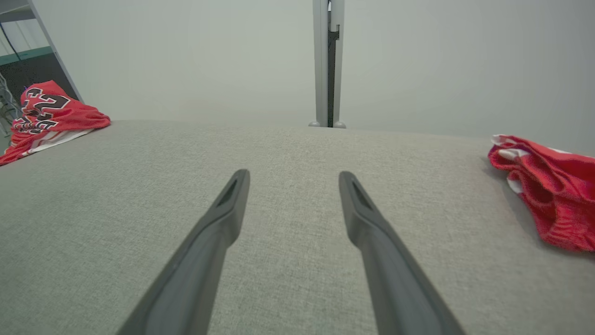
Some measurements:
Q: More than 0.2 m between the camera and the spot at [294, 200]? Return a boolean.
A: true
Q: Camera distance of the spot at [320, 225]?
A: 0.206 m
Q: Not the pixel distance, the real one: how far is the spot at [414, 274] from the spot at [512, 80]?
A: 0.698 m
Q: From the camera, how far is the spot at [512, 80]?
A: 0.511 m
